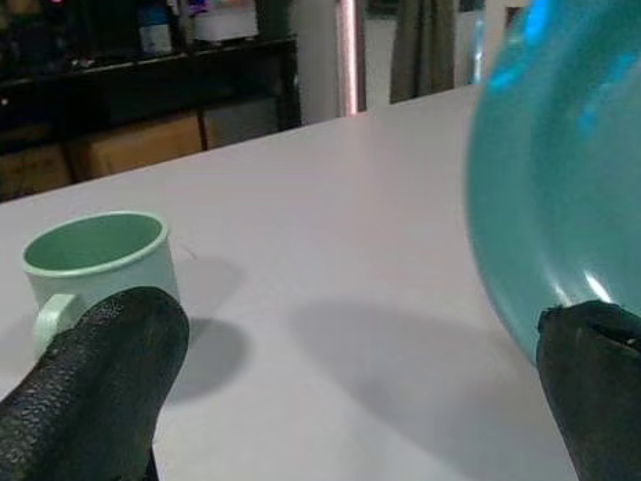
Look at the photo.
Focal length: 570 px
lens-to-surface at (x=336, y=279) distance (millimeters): 408
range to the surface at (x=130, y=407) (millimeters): 75
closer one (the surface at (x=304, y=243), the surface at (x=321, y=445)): surface at (x=321, y=445)
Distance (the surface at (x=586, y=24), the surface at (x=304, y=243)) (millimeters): 286
